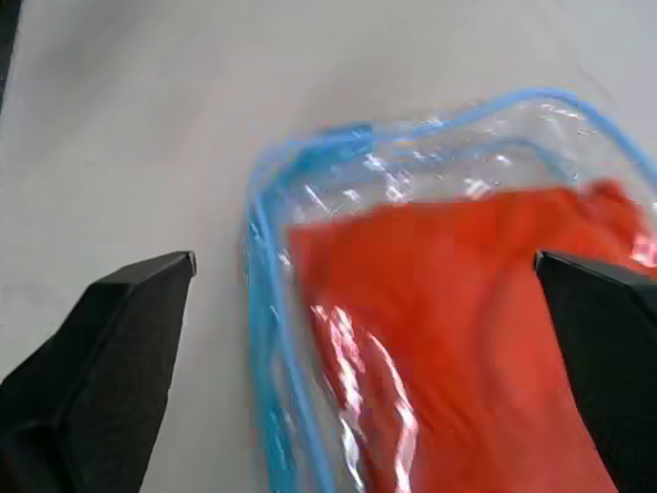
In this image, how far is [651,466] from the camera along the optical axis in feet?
0.227

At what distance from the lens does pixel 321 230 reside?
0.259 metres

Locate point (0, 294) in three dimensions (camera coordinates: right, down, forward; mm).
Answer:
(-166, 24, 254)

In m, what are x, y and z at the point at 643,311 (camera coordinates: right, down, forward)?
(0.044, 0.009, 0.071)

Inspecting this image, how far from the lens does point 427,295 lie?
235 millimetres

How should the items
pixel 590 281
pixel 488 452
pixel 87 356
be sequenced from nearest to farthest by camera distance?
pixel 87 356 → pixel 590 281 → pixel 488 452

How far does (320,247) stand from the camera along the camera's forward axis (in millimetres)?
252

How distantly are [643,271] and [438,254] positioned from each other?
0.098m

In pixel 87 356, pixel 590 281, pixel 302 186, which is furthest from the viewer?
pixel 302 186

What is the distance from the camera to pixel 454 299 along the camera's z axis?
0.233m

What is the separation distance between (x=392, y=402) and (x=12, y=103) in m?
0.313

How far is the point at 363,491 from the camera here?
0.653 ft

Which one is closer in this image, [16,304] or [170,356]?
[170,356]

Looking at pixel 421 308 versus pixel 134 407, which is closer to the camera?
pixel 134 407

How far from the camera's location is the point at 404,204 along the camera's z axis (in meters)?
0.268

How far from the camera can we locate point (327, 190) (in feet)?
0.917

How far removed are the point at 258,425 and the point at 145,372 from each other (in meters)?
0.152

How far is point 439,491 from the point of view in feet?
0.631

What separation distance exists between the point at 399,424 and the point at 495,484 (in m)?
0.041

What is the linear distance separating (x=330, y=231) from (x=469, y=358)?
0.296 ft

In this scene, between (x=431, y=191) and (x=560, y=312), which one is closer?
(x=560, y=312)

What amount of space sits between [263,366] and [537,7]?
1.201 feet

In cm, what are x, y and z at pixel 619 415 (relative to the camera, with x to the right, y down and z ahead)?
(4.3, 2.5, 7.6)
